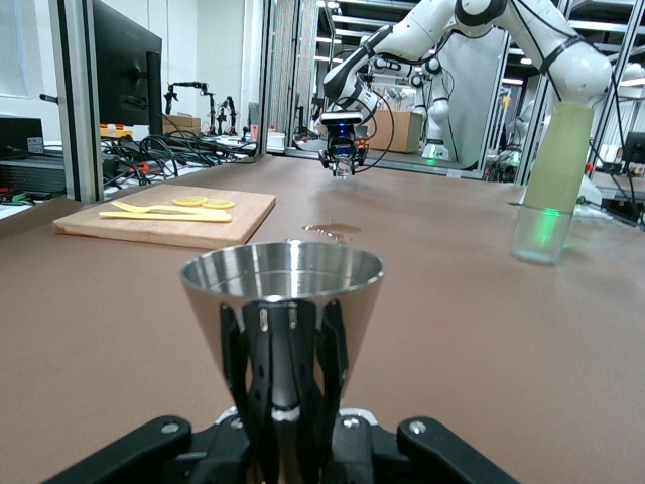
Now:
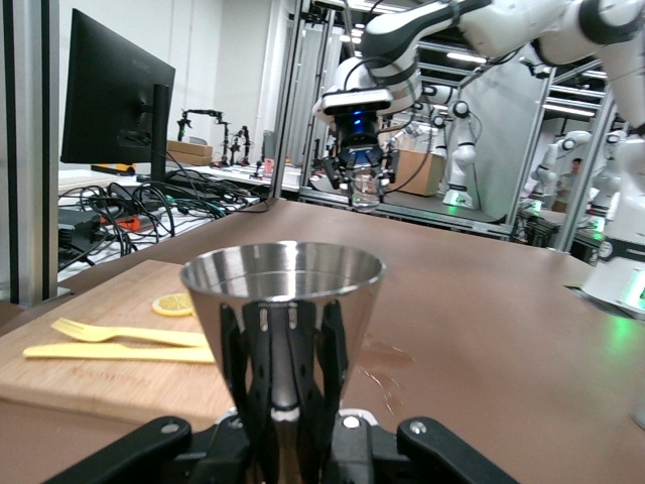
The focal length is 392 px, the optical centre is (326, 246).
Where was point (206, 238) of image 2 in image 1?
[204, 176]
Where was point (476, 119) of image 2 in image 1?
[448, 74]
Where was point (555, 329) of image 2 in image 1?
[482, 221]
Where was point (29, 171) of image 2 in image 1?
[82, 104]
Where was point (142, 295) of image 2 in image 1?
[164, 198]
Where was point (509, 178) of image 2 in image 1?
[480, 128]
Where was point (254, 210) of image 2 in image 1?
[243, 161]
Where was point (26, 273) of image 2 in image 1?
[84, 182]
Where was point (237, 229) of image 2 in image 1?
[229, 172]
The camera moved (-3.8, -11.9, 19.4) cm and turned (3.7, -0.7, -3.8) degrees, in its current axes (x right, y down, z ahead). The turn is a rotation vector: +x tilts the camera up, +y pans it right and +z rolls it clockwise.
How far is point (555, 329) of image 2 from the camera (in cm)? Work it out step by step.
In image 1: (482, 221)
Lens distortion: small
Corrected for the turn = (482, 221) rotated by (-3.7, 0.7, 3.8) degrees = (488, 257)
Disparity in y = 257 - 329 = -72 px
Pixels from centre = 257 - 246 = 11 px
Depth = (focal length · move down - pixels from centre · move ahead) / disparity = (392 · (-11.9) - 11 · 19.4) / (-72) = (-4664.8 - 213.4) / (-72) = -4878.2 / (-72) = 67.8 cm
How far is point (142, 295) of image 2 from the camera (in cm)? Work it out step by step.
In image 1: (164, 198)
Lens distortion: small
Corrected for the turn = (164, 198) rotated by (-3.7, 0.7, 3.8) degrees = (173, 213)
Disparity in y = 213 - 295 = -82 px
Pixels from centre = 213 - 246 = -33 px
Depth = (focal length · move down - pixels from centre · move ahead) / disparity = (392 · (-11.9) - (-33) · 19.4) / (-82) = (-4664.8 - (-640.2)) / (-82) = -4024.6 / (-82) = 49.1 cm
